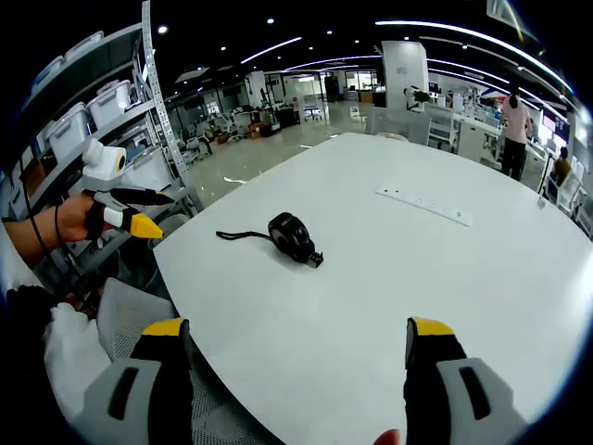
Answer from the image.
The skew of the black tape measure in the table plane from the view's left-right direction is 16°.
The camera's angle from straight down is 52°.
